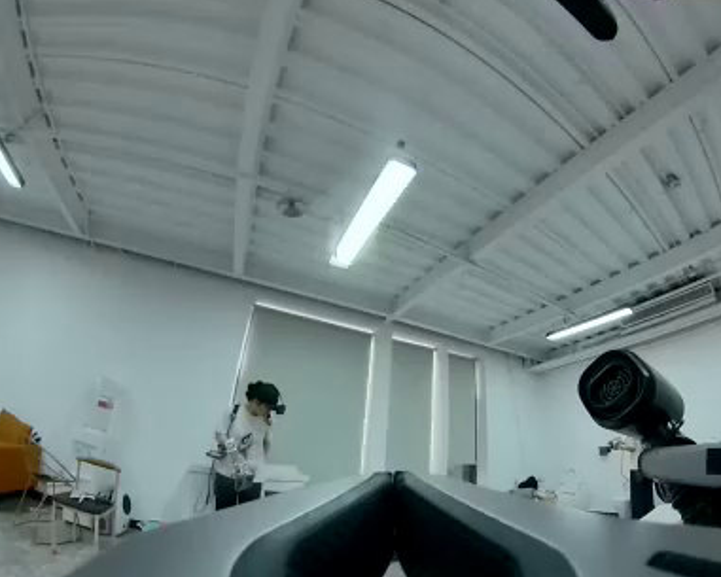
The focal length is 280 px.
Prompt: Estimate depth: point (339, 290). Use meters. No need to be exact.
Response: 4.1m.

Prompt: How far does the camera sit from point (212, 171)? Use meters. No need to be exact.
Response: 2.5m.

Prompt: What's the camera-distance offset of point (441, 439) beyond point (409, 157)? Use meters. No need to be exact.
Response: 1.7m.

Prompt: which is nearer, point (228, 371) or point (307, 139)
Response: Point (307, 139).

